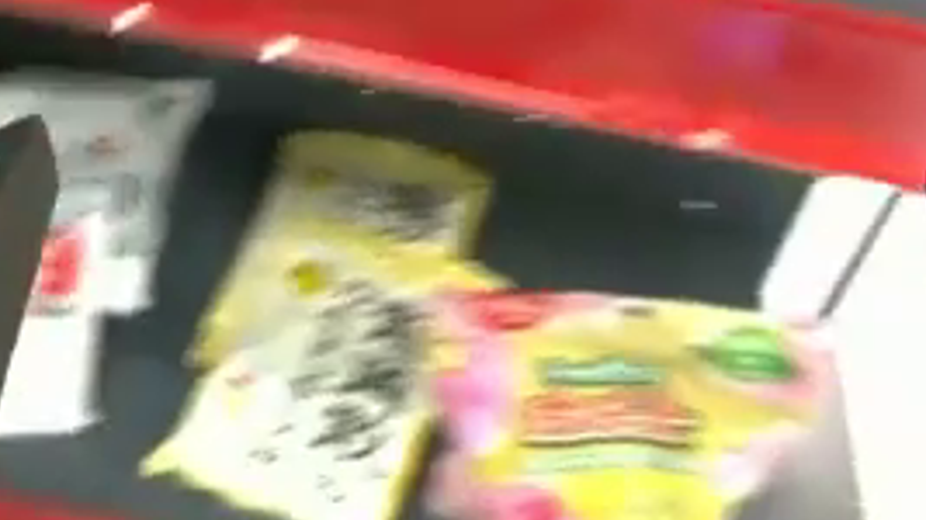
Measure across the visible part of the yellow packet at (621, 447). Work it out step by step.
Real size ≈ 15.5 cm
Endpoints: (448, 441), (781, 454)
Size in pixels = sqrt((781 - 448)^2 + (454 - 441)^2) = 333 px
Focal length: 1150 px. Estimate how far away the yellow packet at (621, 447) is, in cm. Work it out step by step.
Depth = focal length * real size / size in pixels = 1150 * 15.5 / 333 = 53.5 cm
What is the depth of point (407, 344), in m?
0.67
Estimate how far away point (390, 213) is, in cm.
73.0
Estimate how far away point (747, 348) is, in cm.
48.8
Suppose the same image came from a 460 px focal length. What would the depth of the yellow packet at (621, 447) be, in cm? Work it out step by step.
Depth = focal length * real size / size in pixels = 460 * 15.5 / 333 = 21.4 cm
